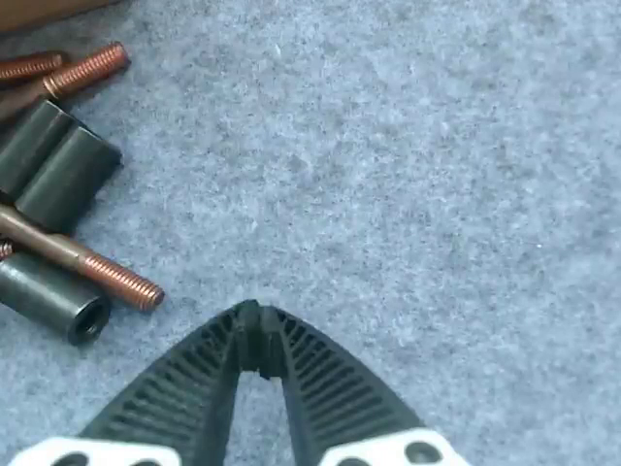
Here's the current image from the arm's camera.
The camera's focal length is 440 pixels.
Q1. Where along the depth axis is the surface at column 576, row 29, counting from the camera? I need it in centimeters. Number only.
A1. 14.3

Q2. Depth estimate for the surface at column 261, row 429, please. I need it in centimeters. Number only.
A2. 14.0

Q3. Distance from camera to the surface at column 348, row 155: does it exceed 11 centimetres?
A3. Yes.

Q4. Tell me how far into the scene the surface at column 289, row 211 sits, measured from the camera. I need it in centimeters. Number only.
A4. 14.7

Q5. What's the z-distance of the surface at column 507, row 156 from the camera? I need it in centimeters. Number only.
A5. 14.1

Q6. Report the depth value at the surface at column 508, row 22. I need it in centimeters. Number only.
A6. 14.6

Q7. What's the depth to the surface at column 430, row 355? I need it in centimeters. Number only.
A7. 13.6

